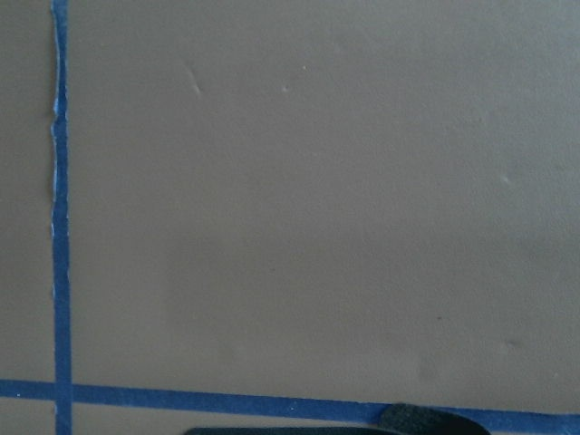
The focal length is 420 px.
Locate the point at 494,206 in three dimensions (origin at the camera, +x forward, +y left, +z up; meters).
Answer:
(0.188, -0.091, 0.004)

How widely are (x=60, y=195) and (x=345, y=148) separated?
0.154 meters

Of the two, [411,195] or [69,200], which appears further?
[69,200]

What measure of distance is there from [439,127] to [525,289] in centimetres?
8.2

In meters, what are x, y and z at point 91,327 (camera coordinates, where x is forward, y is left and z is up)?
(0.223, 0.106, -0.059)

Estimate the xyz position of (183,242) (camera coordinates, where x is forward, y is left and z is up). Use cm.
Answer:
(21.4, 5.5, -1.3)

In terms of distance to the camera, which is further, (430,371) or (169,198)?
(169,198)

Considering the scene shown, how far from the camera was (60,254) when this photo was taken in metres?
0.226

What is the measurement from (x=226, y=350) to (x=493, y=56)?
0.187 m

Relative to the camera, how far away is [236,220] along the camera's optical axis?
209 millimetres

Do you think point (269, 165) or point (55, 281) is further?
point (55, 281)

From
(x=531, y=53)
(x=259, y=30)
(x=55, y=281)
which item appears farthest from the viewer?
(x=55, y=281)

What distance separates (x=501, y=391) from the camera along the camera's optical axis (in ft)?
0.618

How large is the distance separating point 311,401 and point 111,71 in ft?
0.644

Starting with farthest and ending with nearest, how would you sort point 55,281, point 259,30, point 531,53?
point 55,281, point 259,30, point 531,53

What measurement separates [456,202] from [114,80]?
182 millimetres

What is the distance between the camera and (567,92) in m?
0.183

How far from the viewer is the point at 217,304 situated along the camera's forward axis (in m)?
0.211

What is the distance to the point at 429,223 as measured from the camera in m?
0.193

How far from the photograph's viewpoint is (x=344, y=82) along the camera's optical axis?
0.653 ft

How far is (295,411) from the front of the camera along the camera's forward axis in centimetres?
20.4

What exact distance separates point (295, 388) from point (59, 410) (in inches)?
5.19

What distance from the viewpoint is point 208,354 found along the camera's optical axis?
212 mm
